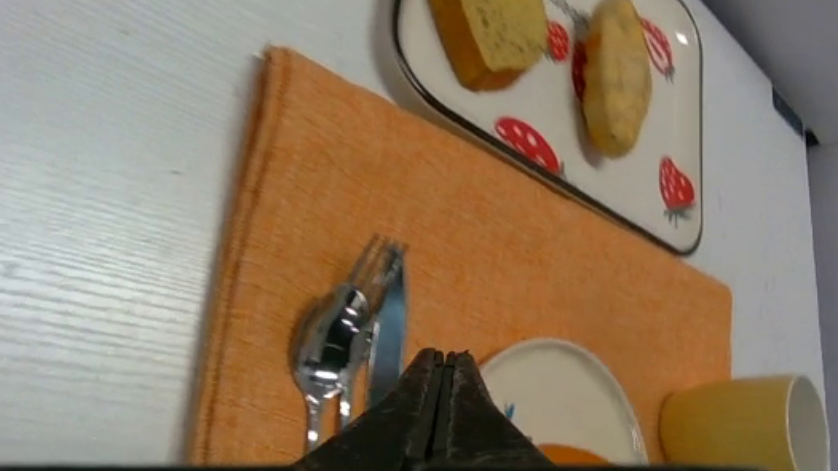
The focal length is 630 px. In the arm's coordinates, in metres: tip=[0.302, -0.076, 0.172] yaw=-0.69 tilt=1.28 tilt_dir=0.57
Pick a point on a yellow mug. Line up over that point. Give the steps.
Yellow mug: pixel (765, 423)
Going straight down, the gripper lands at: (201, 403)
Gap right in the picture ≈ 0.348 m
Gap up in the picture ≈ 0.004 m
Picture right, in the arm's axes = (cos(yaw), sin(yaw)) = (cos(-0.69), sin(-0.69)) = (0.771, -0.637)
Picture up, in the arm's axes = (-sin(yaw), cos(yaw)) = (0.637, 0.771)
Move = gap right · picture right + gap up · picture up = 0.348 · (0.771, -0.637) + 0.004 · (0.637, 0.771) = (0.271, -0.219) m
New position = tip + move = (0.302, -0.076) + (0.271, -0.219) = (0.573, -0.295) m
Length of the move = √(0.271² + (-0.219)²) = 0.348 m
Lined up before the move (within 0.02 m)? 0.348 ≥ 0.02, so no
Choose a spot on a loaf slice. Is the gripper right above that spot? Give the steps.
Loaf slice: pixel (486, 2)
Going straight down, the gripper lands at: (201, 403)
Gap right in the picture ≈ 0.133 m
Gap up in the picture ≈ 0.251 m
Picture right, in the arm's axes = (cos(yaw), sin(yaw)) = (cos(-0.69), sin(-0.69)) = (0.771, -0.637)
Picture up, in the arm's axes = (-sin(yaw), cos(yaw)) = (0.637, 0.771)
Move = gap right · picture right + gap up · picture up = 0.133 · (0.771, -0.637) + 0.251 · (0.637, 0.771) = (0.262, 0.109) m
New position = tip + move = (0.302, -0.076) + (0.262, 0.109) = (0.564, 0.033) m
Length of the move = √(0.262² + 0.109²) = 0.284 m
Lined up (within 0.02 m)? 0.284 ≥ 0.02, so no
